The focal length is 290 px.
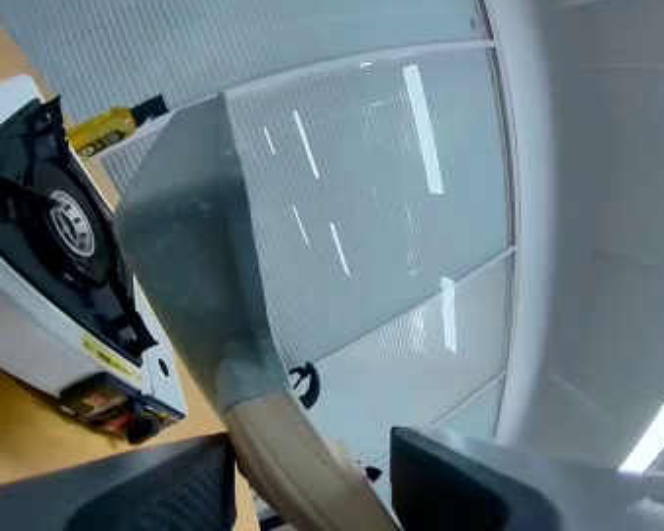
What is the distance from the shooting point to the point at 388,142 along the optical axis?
109.9 cm

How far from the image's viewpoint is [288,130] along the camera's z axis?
3.094 feet

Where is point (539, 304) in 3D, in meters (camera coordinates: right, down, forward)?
(1.528, 0.262, 1.909)

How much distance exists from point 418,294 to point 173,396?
4.105ft

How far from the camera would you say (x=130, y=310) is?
236mm

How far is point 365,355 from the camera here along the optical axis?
4.425 feet

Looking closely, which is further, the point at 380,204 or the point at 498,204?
the point at 498,204

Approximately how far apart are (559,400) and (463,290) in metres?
2.15

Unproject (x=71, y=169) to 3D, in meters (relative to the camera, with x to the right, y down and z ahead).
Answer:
(-0.258, -0.102, 0.234)

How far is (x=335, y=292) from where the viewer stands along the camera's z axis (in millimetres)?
1188

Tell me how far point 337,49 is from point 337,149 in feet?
1.17

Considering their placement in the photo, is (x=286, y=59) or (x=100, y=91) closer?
(x=100, y=91)

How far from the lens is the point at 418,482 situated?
0.07 metres

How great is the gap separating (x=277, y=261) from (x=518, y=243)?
4.561ft

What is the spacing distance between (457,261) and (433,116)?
693 mm

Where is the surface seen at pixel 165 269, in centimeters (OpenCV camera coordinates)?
(-4.4, 0.0, 7.2)

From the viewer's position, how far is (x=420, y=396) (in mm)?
1640

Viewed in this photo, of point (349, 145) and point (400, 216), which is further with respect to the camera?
point (400, 216)

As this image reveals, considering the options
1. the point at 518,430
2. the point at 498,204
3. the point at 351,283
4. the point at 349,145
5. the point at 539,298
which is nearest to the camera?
the point at 349,145

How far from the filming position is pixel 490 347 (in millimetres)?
1804

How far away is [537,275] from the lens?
70.04 inches

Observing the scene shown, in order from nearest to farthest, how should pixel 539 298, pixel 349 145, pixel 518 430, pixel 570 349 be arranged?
pixel 349 145, pixel 539 298, pixel 570 349, pixel 518 430

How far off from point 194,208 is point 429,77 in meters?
1.35
